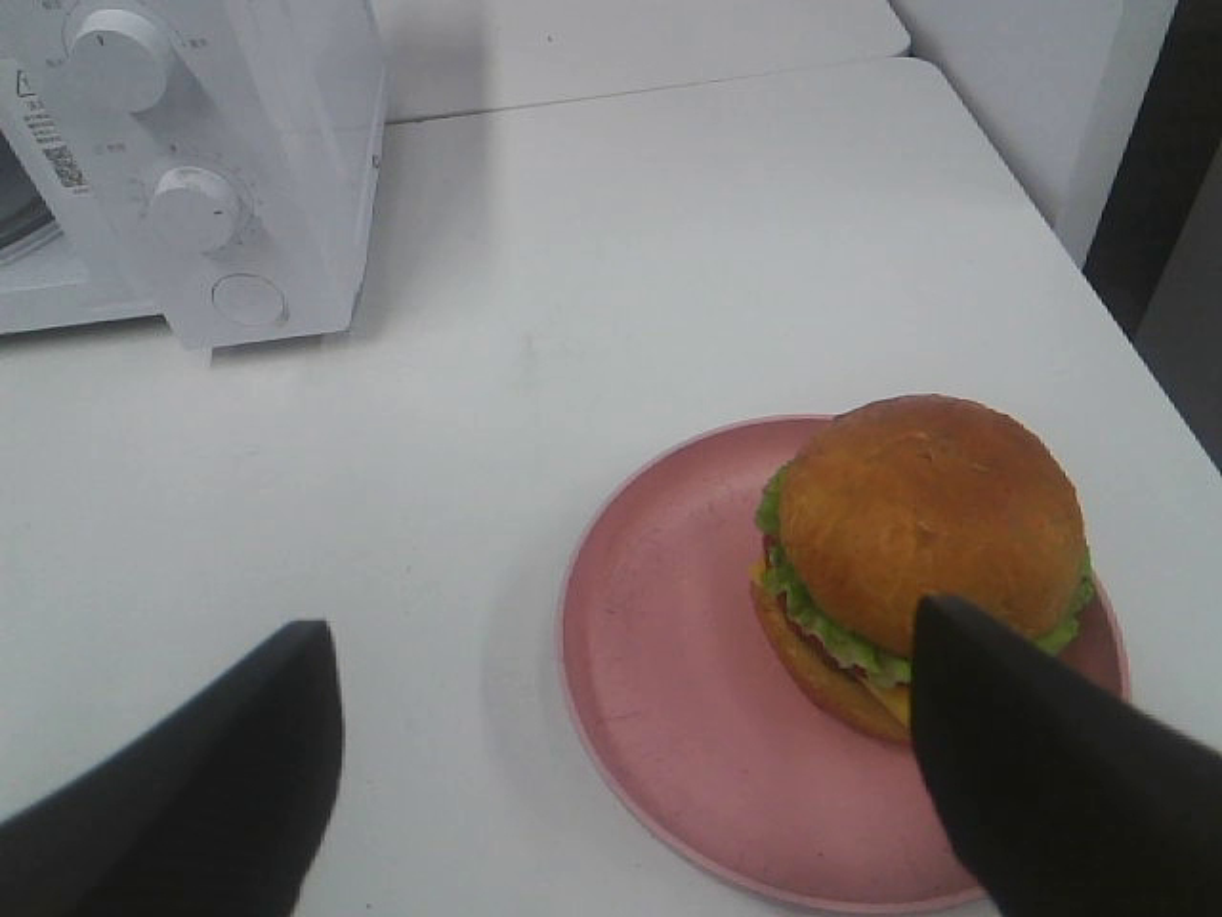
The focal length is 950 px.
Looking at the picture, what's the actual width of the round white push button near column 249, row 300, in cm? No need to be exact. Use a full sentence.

The estimated width of the round white push button near column 249, row 300 is 4 cm.

